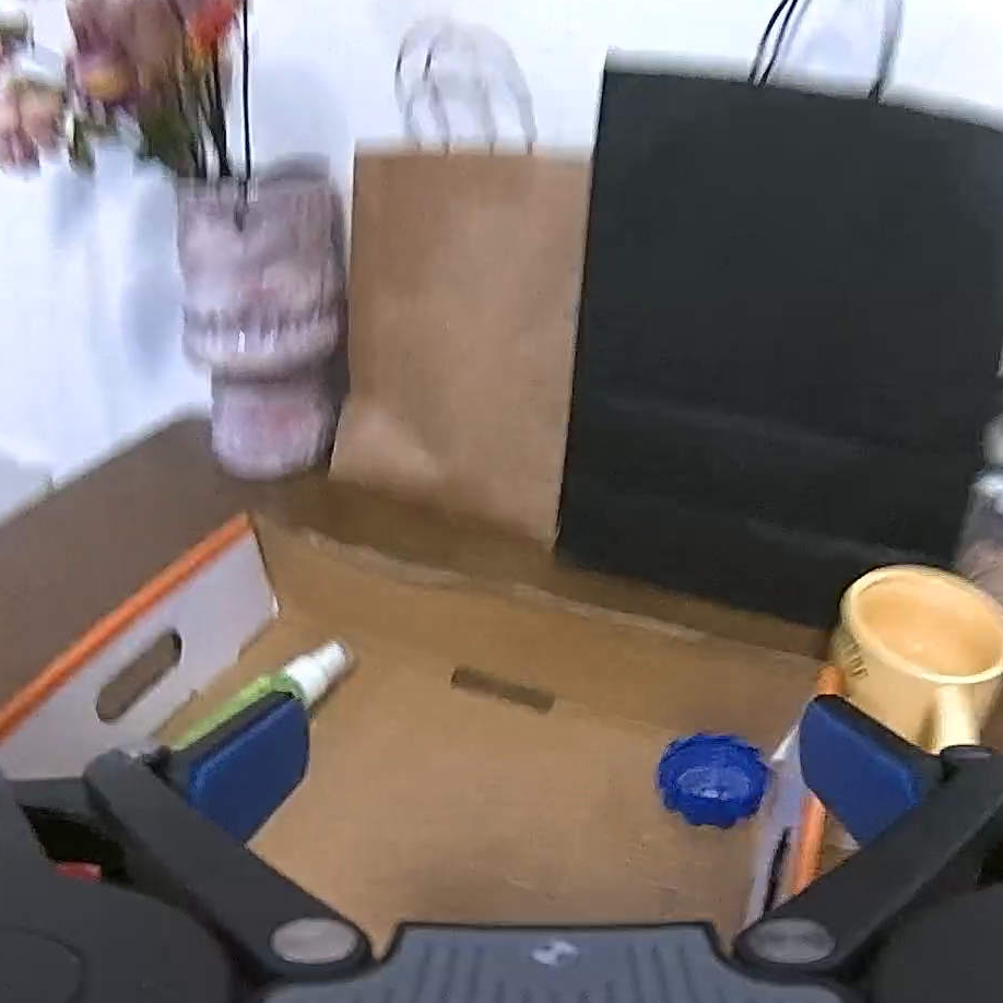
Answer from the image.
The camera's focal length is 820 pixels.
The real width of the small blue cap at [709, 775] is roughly 5.3 cm.
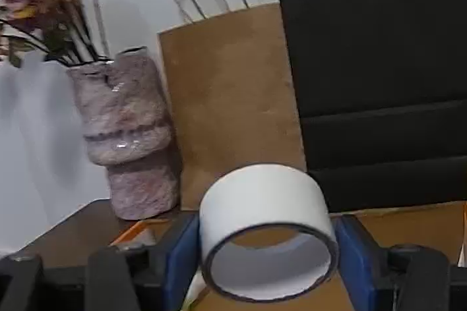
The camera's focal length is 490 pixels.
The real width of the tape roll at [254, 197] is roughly 3.6 cm.
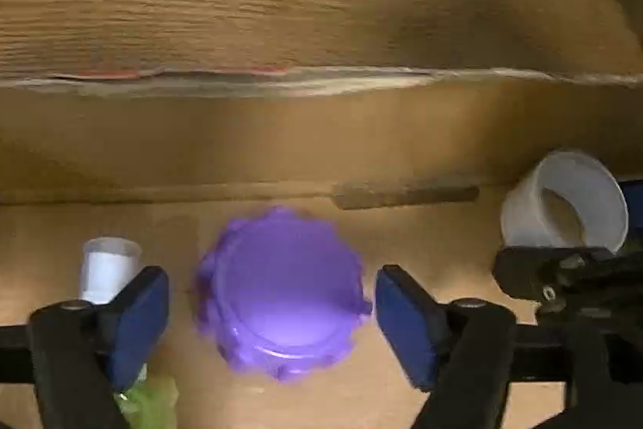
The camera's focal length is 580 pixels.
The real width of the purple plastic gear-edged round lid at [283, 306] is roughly 5.3 cm.
